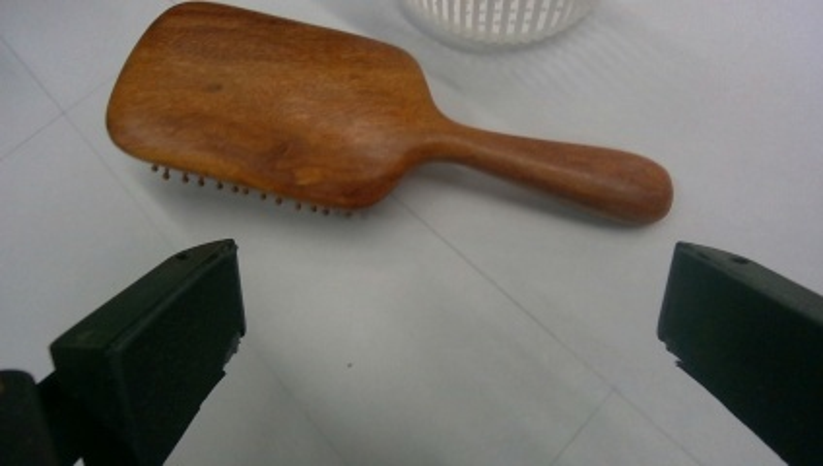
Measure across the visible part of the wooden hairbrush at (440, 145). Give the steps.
Physical span ≈ 23.2 cm
Edge pixels: (121, 73), (670, 197)
Span in the image = sqrt((670 - 121)^2 + (197 - 73)^2) = 563 px
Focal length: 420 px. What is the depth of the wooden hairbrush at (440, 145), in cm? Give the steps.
Distance from the camera = focal length * physical span / span in the image = 420 * 23.2 / 563 = 17.3 cm
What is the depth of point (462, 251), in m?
0.188
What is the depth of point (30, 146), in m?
0.237
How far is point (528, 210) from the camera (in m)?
0.191
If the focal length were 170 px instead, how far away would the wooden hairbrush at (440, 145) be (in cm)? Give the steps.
Distance from the camera = focal length * physical span / span in the image = 170 * 23.2 / 563 = 7.0 cm
